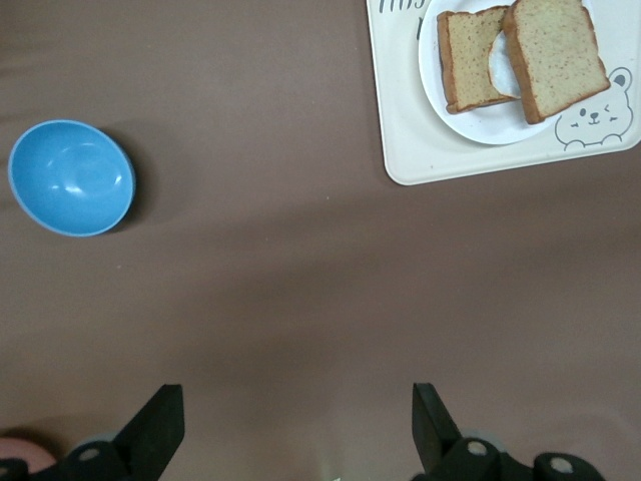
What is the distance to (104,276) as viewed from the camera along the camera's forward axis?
1.742 feet

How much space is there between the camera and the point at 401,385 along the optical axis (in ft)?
2.026

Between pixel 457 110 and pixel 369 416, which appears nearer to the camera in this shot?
pixel 457 110

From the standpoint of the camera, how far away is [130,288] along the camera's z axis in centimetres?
53.9

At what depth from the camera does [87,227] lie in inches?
18.97

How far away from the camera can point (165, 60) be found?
0.470 meters

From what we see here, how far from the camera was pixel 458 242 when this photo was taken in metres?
0.563

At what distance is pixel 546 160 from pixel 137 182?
55.8 centimetres

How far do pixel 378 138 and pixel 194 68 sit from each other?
0.810 ft

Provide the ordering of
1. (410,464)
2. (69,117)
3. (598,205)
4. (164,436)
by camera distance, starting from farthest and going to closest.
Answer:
(410,464) > (598,205) > (69,117) > (164,436)

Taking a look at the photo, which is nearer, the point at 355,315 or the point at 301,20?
the point at 301,20

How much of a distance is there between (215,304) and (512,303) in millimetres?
447

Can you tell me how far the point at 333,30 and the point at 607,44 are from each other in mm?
365

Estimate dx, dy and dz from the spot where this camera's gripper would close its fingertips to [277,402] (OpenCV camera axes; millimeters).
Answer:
(-61, 184, 442)

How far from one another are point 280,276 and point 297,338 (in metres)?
0.102

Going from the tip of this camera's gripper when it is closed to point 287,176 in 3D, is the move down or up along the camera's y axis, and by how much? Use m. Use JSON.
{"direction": "up", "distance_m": 0.153}

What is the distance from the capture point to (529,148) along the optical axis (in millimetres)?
536

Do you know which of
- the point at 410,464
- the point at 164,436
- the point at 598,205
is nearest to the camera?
the point at 164,436

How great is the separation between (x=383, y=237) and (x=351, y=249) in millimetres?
48

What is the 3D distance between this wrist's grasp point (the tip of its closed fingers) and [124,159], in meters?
0.393

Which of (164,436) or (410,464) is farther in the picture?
(410,464)

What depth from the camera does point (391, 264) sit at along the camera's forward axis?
56.3 cm

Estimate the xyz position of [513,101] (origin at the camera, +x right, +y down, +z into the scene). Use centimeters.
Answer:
(25.4, -19.1, 51.5)

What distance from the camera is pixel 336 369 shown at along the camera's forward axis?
1.967ft

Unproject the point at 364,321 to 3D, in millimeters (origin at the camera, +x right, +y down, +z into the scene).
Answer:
(61, 114, 583)

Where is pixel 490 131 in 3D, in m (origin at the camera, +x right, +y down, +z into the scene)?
(0.221, -0.150, 0.512)

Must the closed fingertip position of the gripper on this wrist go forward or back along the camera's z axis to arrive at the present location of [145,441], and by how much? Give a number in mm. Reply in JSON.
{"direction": "back", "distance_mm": 46}
